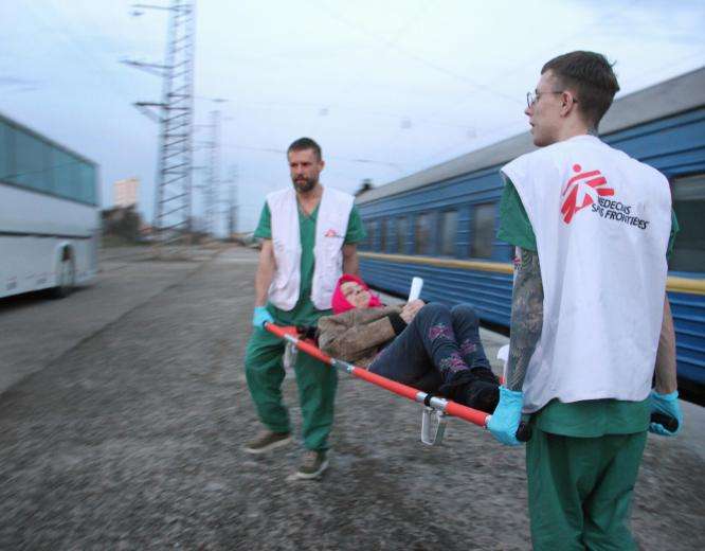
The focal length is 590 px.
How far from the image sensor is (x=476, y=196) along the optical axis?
828cm

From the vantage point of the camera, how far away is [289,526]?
2697mm

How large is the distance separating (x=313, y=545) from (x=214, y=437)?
147 centimetres

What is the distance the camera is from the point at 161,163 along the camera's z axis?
29469 mm

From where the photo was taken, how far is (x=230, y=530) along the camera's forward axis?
8.66 feet

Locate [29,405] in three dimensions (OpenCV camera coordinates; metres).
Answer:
(-2.44, 0.98, 4.45)

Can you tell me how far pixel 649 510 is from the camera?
2.93 metres

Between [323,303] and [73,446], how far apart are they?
1.79 m

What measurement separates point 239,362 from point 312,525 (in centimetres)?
348

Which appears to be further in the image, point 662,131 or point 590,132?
point 662,131

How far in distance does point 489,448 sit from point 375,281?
10.0m

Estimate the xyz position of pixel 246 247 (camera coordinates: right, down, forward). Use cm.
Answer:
(-1207, -318, 6681)

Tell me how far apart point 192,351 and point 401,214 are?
20.6 ft

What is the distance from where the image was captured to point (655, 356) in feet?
5.41

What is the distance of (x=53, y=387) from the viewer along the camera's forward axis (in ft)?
16.3

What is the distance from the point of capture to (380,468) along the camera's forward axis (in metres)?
3.37

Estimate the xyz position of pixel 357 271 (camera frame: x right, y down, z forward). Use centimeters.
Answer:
(3, -2, 366)

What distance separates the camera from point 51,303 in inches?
432

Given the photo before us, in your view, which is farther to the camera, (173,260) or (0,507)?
(173,260)

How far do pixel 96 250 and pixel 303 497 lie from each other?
1311 cm

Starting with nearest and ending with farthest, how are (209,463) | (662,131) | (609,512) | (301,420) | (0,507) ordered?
(609,512) → (0,507) → (209,463) → (301,420) → (662,131)

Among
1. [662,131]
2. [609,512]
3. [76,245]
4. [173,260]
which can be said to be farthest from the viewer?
[173,260]
